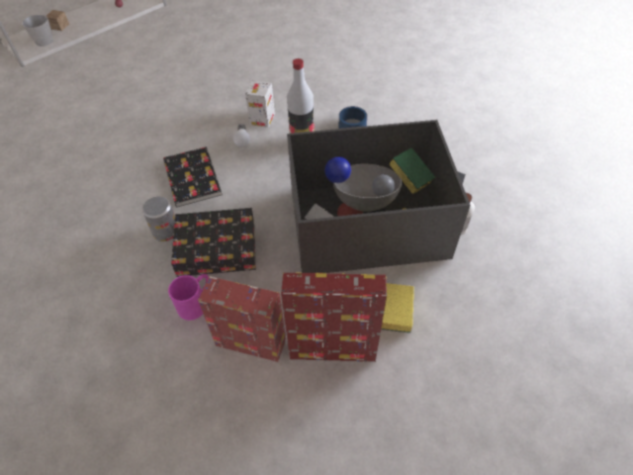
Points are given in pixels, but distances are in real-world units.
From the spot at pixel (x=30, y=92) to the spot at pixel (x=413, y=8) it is 4.9 feet.
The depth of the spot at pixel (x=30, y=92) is 6.1 feet.
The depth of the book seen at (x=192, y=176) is 5.1 feet.
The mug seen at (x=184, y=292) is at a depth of 4.3 feet.
